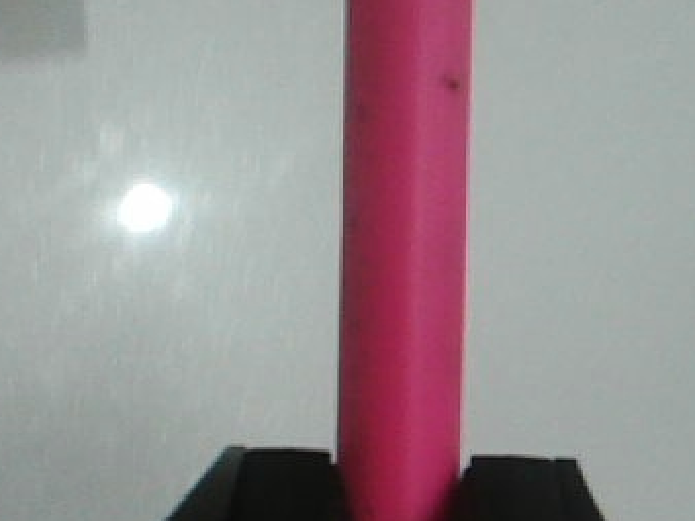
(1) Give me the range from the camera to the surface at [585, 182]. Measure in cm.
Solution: roughly 26.3cm
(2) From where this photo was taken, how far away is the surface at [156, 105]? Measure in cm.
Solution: roughly 27.5cm
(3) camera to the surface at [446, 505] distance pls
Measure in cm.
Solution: roughly 10.9cm
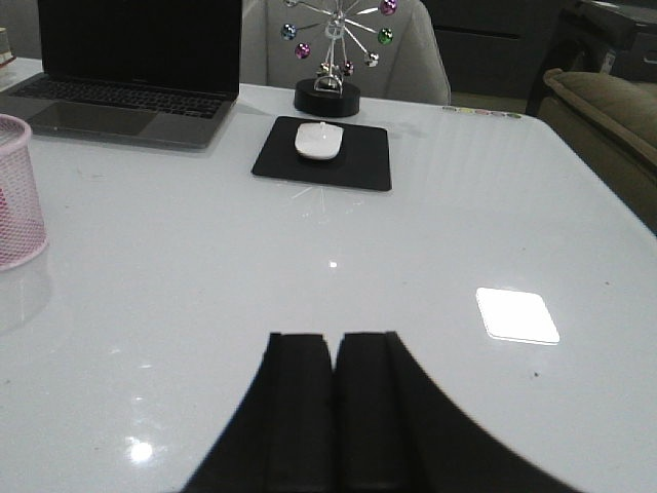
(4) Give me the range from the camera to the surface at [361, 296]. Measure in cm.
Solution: roughly 41.5cm
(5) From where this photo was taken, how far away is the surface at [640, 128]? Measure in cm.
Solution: roughly 120.8cm
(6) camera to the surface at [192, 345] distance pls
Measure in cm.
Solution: roughly 35.0cm
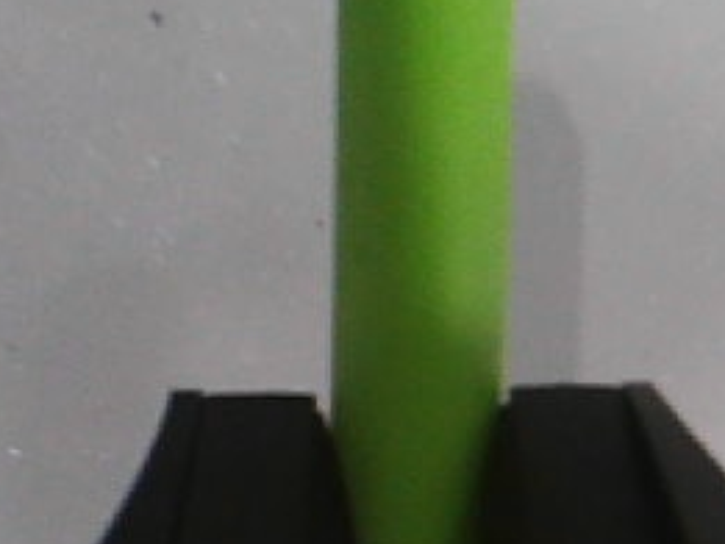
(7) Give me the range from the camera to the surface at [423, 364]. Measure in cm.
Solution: roughly 10.6cm
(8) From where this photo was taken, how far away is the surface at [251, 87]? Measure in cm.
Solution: roughly 15.6cm
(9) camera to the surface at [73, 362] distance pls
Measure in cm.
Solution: roughly 16.1cm
